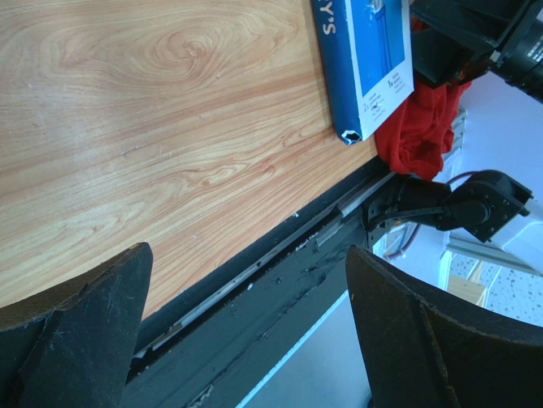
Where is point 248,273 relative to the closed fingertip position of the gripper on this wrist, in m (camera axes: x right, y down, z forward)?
(-0.013, 0.045, 0.196)

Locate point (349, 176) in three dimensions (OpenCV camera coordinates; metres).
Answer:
(0.093, -0.033, 0.449)

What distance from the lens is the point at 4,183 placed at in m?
0.173

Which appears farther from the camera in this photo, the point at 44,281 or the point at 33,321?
the point at 44,281

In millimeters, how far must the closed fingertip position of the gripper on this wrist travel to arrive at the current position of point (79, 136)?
121

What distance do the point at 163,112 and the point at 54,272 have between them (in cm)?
11.6

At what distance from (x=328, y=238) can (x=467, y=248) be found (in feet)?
1.808

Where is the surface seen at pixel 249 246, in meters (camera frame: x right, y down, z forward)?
(-0.021, 0.039, 0.333)

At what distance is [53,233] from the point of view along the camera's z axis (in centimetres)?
19.6

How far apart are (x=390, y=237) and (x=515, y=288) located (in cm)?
212.6

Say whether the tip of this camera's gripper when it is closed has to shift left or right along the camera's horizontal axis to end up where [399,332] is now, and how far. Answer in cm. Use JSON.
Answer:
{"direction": "right", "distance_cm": 4.3}

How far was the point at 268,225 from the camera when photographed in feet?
1.123

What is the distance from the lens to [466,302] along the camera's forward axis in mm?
93

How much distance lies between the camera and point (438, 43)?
40.4 cm

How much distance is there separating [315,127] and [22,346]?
32.9cm

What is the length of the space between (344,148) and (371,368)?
322mm

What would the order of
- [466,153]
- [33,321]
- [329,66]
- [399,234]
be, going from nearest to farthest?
[33,321] < [329,66] < [399,234] < [466,153]

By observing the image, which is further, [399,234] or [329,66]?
[399,234]

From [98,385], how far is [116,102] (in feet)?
0.532

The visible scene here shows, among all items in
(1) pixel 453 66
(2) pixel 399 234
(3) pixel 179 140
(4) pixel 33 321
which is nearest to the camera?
(4) pixel 33 321

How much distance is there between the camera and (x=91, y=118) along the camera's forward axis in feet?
0.652

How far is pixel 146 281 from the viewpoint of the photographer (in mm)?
139

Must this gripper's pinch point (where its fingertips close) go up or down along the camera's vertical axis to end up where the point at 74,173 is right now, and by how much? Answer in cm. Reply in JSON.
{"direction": "up", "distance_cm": 3.7}

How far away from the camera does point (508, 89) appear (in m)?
0.682

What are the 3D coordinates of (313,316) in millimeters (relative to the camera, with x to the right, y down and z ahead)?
(48, 133, 436)

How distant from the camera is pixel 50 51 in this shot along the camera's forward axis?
0.577 feet

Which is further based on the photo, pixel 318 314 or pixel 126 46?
pixel 318 314
